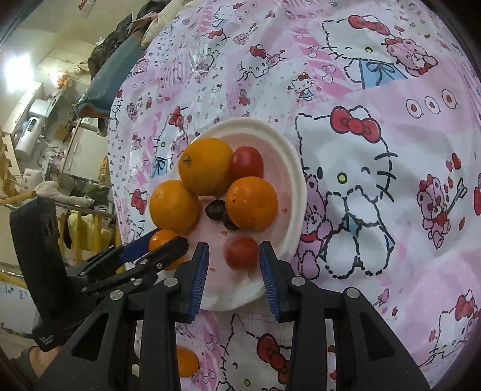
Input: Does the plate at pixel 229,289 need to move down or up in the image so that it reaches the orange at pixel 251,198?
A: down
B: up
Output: B
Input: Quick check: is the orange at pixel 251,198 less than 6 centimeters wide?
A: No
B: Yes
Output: B
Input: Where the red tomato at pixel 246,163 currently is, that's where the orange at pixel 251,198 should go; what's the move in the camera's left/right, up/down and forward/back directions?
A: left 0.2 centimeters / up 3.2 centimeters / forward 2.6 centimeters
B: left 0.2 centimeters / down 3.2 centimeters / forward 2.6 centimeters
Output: A
